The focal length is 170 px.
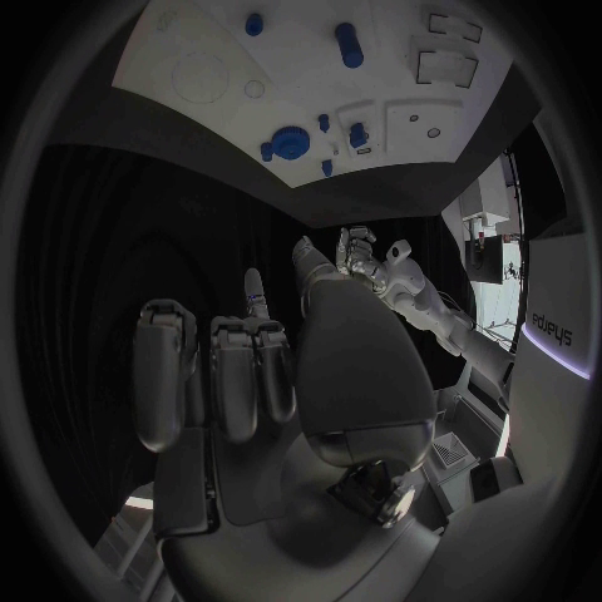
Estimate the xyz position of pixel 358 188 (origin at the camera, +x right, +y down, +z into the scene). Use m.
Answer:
(0.171, -0.249, 0.412)

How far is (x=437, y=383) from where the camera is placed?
3.453 ft

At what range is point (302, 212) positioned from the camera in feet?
2.01

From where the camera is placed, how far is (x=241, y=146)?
0.22 m

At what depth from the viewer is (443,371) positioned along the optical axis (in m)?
1.04

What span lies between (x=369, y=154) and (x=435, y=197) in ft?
1.09

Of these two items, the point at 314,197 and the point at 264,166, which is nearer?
the point at 264,166

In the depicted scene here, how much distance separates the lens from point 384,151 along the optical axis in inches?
9.28

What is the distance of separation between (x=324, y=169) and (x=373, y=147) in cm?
10.1

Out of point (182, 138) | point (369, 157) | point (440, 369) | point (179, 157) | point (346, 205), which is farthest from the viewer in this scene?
point (440, 369)

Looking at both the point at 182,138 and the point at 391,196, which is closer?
the point at 182,138

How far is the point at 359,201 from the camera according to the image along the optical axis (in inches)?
19.63

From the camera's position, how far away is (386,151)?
0.763 ft

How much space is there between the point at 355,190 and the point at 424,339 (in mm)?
1144

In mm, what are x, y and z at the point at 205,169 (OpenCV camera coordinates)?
(-182, -209, 269)

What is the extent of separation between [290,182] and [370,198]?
0.894 feet

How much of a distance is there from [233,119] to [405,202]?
1.801 ft

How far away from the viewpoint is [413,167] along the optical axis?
272 millimetres

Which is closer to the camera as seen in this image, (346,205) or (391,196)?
(391,196)

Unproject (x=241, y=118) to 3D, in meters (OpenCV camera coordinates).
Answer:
(-0.074, -0.197, 0.169)

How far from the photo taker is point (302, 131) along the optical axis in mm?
205

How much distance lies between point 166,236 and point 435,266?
1.77m

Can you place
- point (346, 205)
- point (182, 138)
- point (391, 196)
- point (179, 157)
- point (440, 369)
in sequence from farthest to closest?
point (440, 369), point (346, 205), point (391, 196), point (179, 157), point (182, 138)
